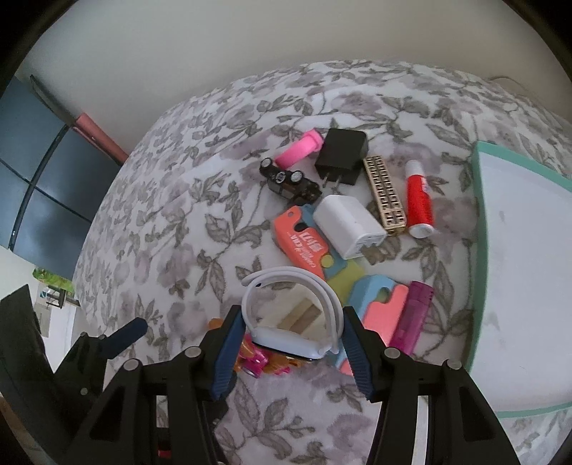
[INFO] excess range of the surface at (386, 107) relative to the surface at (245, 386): 6 centimetres
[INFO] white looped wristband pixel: (289, 314)
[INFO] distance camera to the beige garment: no beige garment in view
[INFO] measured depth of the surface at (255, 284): 12 centimetres
